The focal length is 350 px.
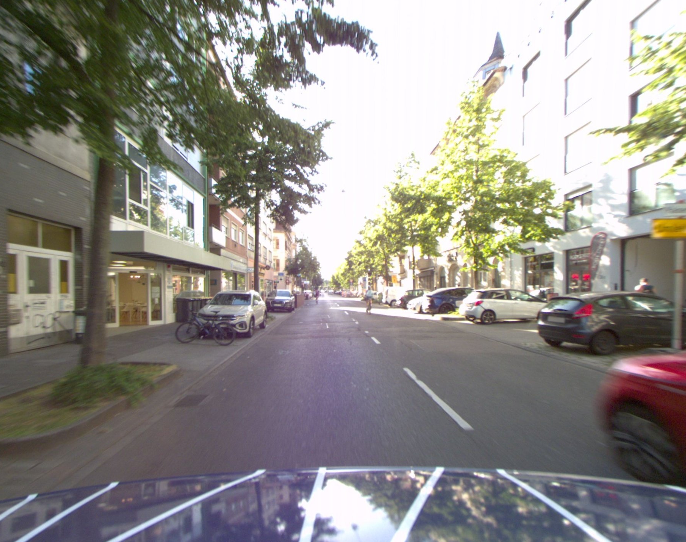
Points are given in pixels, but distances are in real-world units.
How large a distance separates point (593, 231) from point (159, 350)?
1881cm

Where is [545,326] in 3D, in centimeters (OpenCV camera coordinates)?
(505, 144, 901)

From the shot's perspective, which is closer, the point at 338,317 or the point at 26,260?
the point at 26,260

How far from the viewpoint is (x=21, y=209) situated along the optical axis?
286 inches

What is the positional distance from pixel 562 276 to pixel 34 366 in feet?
71.2

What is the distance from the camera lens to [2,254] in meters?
6.81

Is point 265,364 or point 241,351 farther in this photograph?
point 241,351

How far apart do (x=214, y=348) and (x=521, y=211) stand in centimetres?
1530

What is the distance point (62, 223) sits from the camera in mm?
8462

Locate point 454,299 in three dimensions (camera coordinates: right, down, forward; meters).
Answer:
(6.04, 1.63, 19.49)

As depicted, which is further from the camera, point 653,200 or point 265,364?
point 653,200

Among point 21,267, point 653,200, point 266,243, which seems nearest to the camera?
point 21,267

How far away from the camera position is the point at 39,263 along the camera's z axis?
7951 mm

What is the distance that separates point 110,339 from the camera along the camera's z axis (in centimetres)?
1018

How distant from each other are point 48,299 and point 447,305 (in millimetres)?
17268

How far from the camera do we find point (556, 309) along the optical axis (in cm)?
911

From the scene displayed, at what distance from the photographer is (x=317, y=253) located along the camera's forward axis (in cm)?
6680

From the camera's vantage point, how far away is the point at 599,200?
16719mm

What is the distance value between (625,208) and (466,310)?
755cm

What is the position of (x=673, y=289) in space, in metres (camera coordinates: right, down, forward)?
(14.31, 0.89, 16.02)

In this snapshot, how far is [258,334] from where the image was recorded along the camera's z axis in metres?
12.9

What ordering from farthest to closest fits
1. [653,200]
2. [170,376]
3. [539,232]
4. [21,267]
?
[539,232], [653,200], [21,267], [170,376]

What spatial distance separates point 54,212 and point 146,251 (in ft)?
7.50
